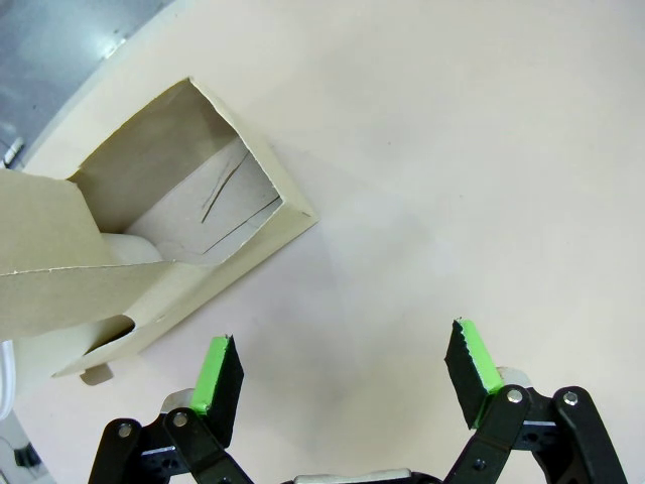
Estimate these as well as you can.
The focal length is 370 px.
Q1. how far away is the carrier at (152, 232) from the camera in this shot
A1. About 26.3 centimetres

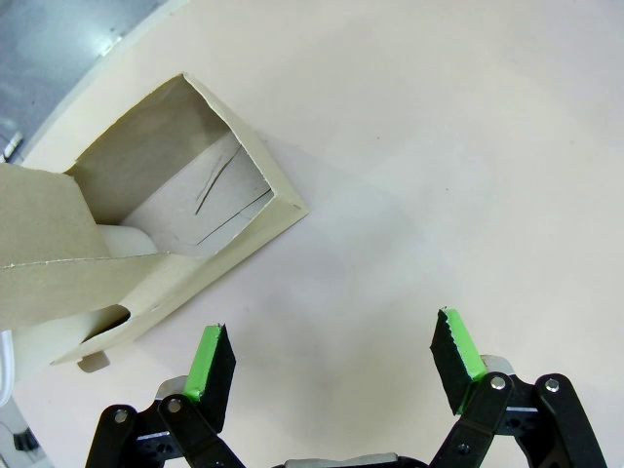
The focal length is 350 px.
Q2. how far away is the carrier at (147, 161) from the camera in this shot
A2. About 21.8 centimetres

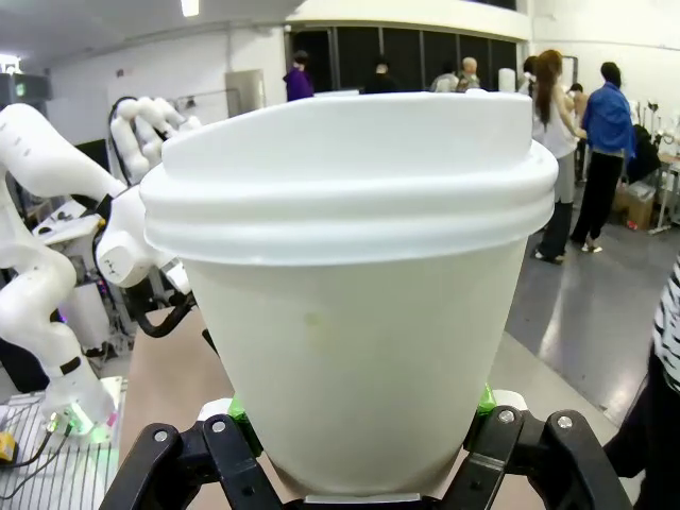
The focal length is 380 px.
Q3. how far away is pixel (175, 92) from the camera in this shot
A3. About 530.2 centimetres

